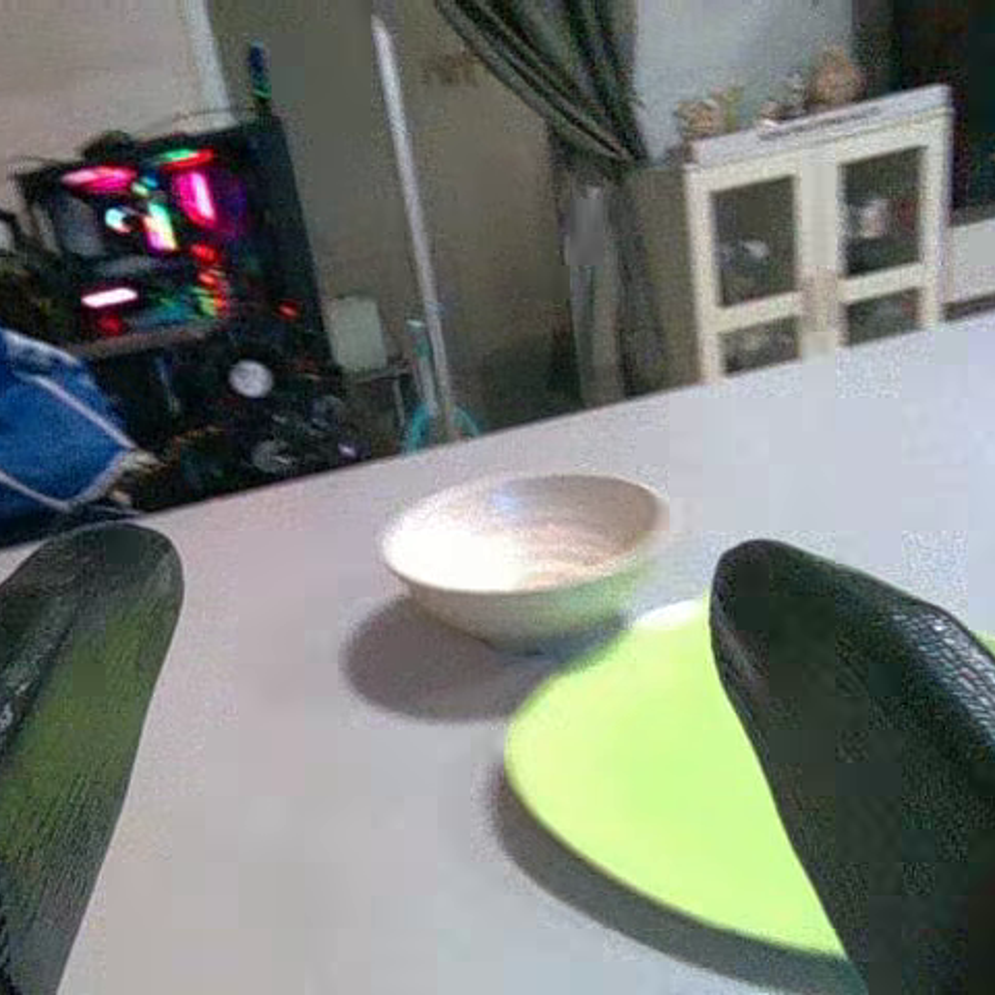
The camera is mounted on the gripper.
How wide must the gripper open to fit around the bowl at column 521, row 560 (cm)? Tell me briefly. Best guess: 13.2 centimeters.
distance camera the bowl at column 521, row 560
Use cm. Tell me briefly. Estimated at 49.7 centimeters.
